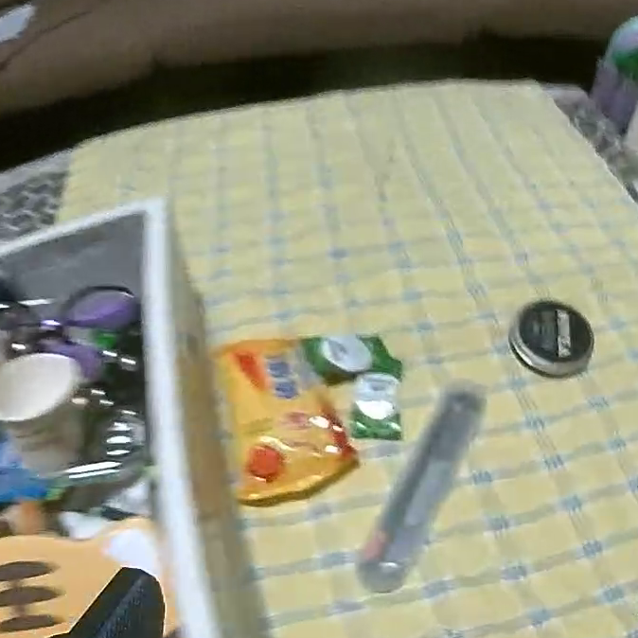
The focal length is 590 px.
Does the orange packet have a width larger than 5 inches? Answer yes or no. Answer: no
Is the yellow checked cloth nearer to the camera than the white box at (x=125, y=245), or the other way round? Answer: white box
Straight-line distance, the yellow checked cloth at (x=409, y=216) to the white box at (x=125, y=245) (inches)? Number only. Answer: 9.1
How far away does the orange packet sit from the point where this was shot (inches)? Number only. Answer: 12.5
